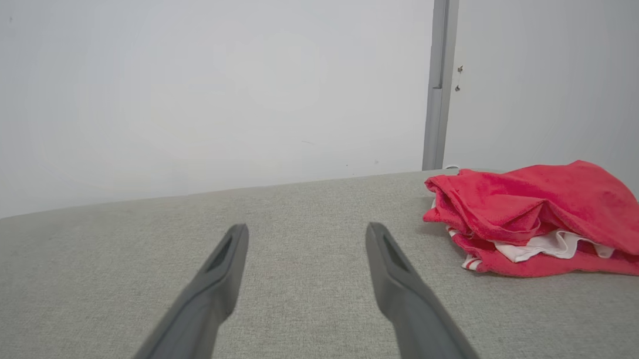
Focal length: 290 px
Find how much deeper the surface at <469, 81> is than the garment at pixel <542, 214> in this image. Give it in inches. 16.0 inches.
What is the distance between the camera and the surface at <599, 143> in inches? 31.0 inches.
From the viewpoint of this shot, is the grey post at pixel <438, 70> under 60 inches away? Yes.
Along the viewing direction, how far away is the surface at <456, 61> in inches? 26.3 inches.
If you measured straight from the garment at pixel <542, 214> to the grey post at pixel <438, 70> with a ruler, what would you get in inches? 17.6 inches.
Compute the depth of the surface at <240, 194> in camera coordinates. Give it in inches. 17.9 inches.
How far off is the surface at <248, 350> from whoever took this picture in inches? 8.9 inches.
